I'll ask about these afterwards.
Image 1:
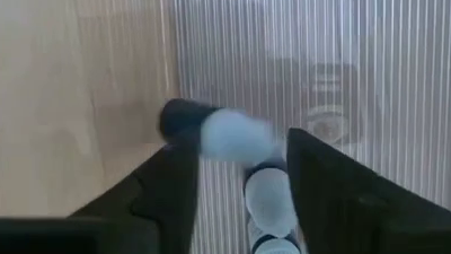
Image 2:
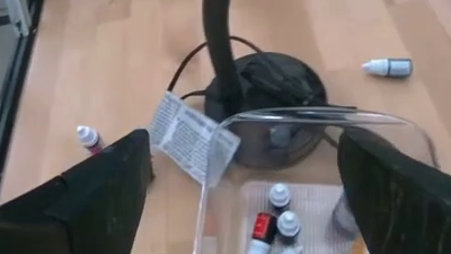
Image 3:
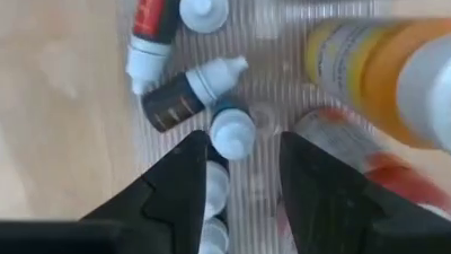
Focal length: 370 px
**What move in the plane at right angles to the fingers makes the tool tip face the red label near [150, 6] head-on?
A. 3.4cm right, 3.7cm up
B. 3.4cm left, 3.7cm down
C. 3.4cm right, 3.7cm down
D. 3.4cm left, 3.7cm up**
D.

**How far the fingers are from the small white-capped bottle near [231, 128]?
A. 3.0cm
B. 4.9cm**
A.

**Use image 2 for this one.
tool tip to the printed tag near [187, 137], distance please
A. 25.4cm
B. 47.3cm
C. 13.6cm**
A.

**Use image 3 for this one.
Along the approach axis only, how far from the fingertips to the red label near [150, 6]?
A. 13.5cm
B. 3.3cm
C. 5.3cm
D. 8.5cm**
C.

